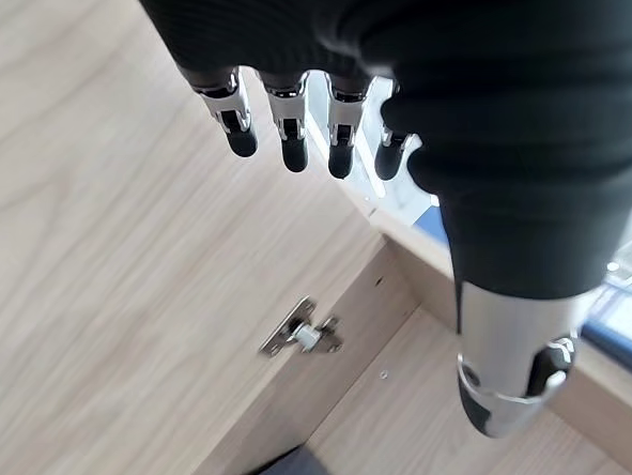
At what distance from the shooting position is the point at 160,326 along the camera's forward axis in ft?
0.742

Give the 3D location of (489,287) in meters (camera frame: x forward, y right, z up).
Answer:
(0.076, 0.040, -0.011)

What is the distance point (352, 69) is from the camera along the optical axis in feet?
0.253

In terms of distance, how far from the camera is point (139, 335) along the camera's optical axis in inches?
8.66

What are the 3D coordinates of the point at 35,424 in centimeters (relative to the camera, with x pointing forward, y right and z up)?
(20.7, -17.7, -11.8)

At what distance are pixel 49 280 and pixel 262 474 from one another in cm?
37.4

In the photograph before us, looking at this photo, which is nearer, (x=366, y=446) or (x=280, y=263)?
(x=280, y=263)

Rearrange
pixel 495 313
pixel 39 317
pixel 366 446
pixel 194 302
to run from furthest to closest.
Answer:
pixel 366 446, pixel 194 302, pixel 39 317, pixel 495 313

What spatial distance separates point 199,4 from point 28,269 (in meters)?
0.172

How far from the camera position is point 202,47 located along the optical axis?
0.077m

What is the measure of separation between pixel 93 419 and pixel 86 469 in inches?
2.04

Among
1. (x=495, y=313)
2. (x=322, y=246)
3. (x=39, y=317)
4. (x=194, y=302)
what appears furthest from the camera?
(x=322, y=246)

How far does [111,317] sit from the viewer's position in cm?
20.4

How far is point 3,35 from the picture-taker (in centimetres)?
13.1

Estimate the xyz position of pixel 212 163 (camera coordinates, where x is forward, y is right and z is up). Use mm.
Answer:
(198, -61, 43)

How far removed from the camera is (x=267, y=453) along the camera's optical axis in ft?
1.288

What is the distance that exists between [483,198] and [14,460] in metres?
0.311

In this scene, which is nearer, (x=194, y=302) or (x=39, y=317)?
(x=39, y=317)

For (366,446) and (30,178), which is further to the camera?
(366,446)

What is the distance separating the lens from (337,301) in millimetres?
319

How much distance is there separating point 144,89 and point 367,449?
0.540 meters

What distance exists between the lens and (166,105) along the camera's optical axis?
172mm

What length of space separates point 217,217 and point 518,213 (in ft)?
0.597
